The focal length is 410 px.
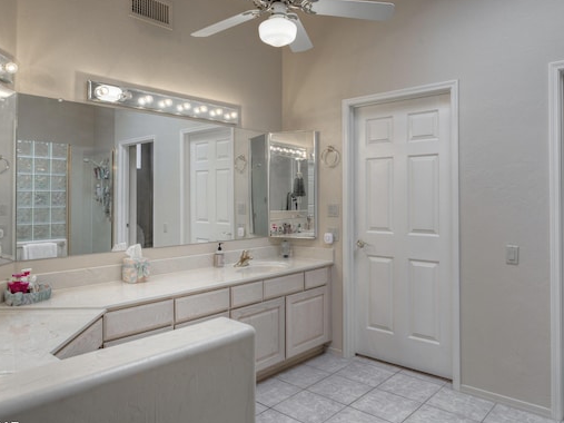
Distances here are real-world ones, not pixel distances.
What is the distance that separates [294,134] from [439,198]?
4.62 ft

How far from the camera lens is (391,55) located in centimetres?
324

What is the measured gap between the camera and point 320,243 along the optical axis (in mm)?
3700

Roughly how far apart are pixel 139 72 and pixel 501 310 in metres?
2.92

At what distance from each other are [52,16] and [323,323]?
2926 mm

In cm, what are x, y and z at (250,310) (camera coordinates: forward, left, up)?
(290, 22, -70)

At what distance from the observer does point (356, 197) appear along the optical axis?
3550 mm

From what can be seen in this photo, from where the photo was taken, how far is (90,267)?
2.56 m

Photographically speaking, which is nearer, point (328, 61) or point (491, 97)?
point (491, 97)

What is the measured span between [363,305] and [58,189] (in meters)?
2.50

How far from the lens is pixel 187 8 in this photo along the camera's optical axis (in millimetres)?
3097

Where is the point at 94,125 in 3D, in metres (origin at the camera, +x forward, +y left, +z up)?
(2.56, 1.18, 0.54)

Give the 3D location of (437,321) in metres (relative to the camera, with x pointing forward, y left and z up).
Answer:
(3.15, -1.19, -0.84)

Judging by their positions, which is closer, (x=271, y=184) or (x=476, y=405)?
(x=476, y=405)

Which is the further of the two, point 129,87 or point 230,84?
point 230,84

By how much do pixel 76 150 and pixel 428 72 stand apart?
2493 millimetres

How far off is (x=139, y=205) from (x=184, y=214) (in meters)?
0.37

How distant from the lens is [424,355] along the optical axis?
3.21 metres

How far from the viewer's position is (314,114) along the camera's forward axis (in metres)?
3.75

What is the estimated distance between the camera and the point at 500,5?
2.72m

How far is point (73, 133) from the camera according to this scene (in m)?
2.48
